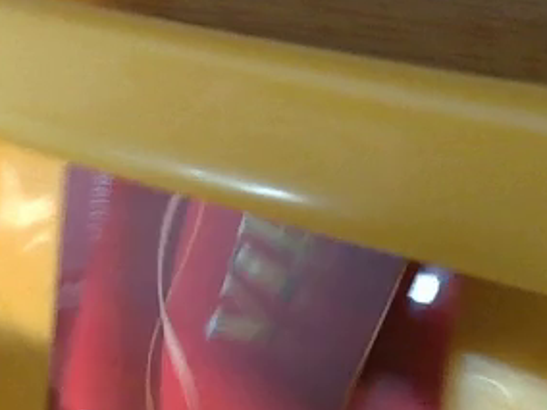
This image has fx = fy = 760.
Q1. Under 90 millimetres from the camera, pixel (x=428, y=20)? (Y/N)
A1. N

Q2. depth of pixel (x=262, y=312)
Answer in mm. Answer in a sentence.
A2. From where the picture was taken, pixel (x=262, y=312) is about 114 millimetres away.

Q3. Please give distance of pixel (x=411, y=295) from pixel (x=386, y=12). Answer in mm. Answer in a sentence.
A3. A straight line from pixel (x=411, y=295) to pixel (x=386, y=12) would be 42 millimetres long.

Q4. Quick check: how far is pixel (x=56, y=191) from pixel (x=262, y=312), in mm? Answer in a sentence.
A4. Going straight from pixel (x=56, y=191) to pixel (x=262, y=312) covers 56 millimetres.

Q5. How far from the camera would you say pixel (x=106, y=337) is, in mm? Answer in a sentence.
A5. The camera is separated from pixel (x=106, y=337) by 131 millimetres.

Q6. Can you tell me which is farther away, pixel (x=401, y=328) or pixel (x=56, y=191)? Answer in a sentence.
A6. Ranking pixel (x=401, y=328) and pixel (x=56, y=191) by depth, the farther comes out as pixel (x=56, y=191).

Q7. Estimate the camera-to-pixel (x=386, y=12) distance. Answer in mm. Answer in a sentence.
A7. In camera coordinates, pixel (x=386, y=12) has a depth of 120 millimetres.

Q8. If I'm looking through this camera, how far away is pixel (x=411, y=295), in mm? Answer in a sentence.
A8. Pixel (x=411, y=295) appears at a camera distance of 112 millimetres.

